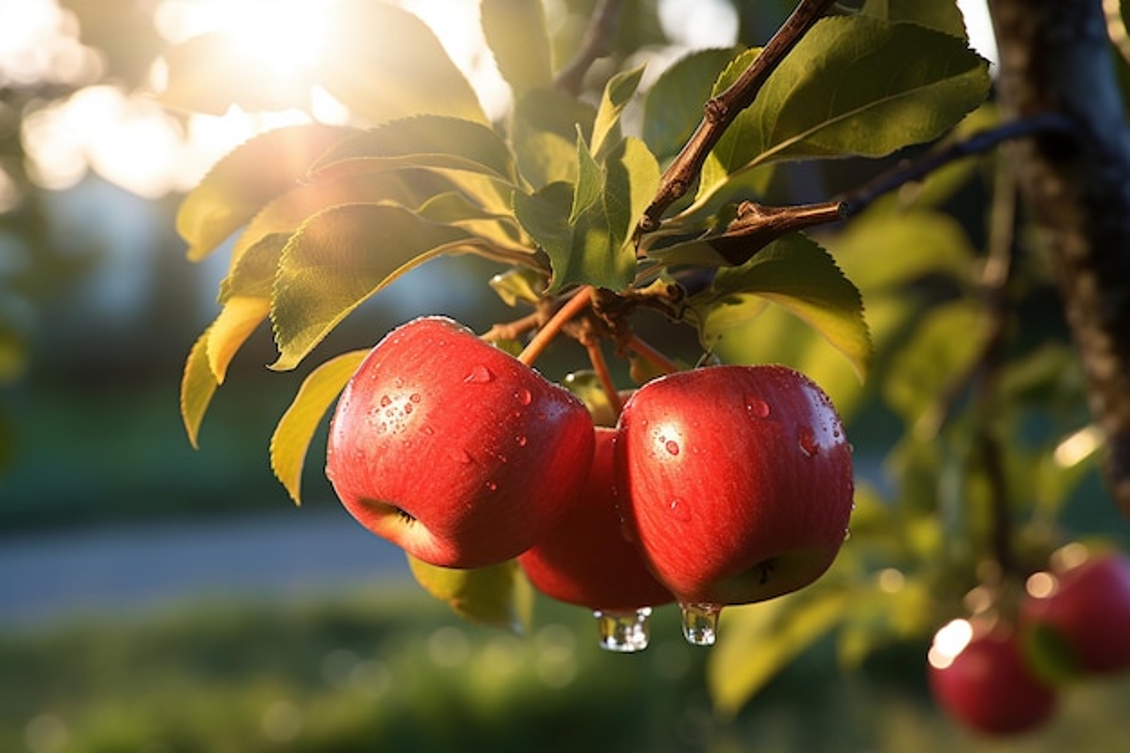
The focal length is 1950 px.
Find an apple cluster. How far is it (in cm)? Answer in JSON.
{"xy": [594, 486], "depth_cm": 58.1}
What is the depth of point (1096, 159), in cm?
73.2
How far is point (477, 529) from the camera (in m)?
0.535
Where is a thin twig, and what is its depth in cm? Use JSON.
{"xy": [952, 156], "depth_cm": 64.6}
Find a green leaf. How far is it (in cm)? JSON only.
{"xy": [851, 96], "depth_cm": 55.3}
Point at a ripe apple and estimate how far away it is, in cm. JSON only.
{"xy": [455, 446], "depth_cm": 53.4}
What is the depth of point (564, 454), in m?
0.542
